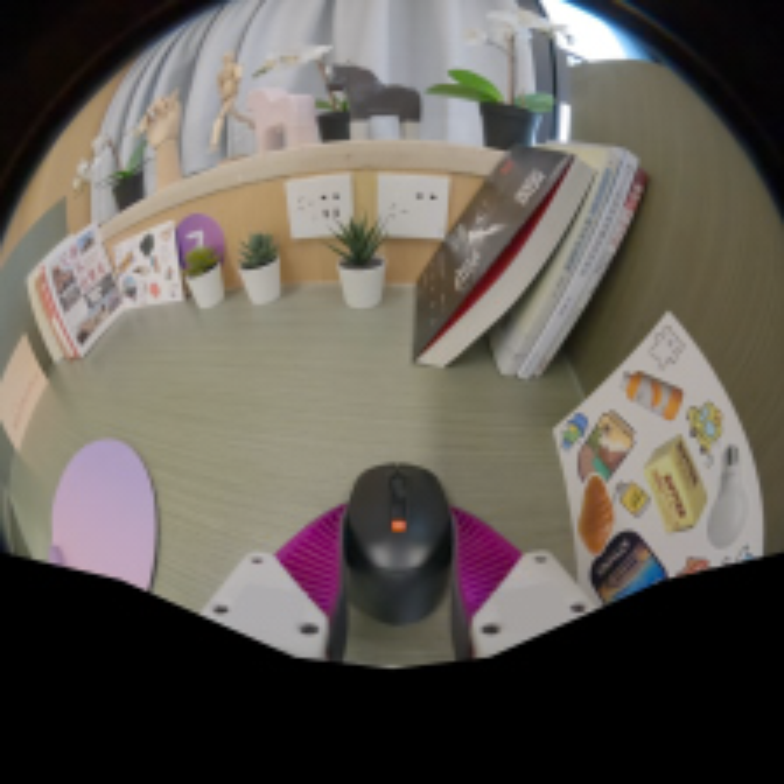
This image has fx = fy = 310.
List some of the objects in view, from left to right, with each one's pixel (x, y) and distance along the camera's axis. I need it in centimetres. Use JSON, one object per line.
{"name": "purple round card", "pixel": [194, 232], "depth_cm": 36.2}
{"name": "small potted succulent", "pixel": [204, 278], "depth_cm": 36.3}
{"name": "small potted succulent", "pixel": [260, 257], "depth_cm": 35.6}
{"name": "white power outlet", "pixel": [316, 204], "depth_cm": 33.7}
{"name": "small potted succulent", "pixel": [362, 271], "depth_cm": 33.5}
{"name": "white power outlet", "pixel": [407, 204], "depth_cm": 33.4}
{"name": "book", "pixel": [516, 334], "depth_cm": 26.9}
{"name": "book", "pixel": [526, 204], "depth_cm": 18.8}
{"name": "book", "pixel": [579, 299], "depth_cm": 22.2}

